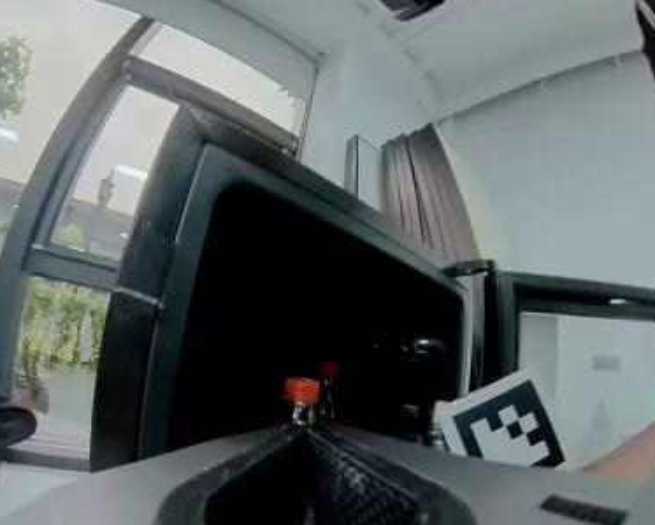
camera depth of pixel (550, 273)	49 inches
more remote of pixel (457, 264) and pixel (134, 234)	pixel (457, 264)
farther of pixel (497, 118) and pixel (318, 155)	pixel (497, 118)
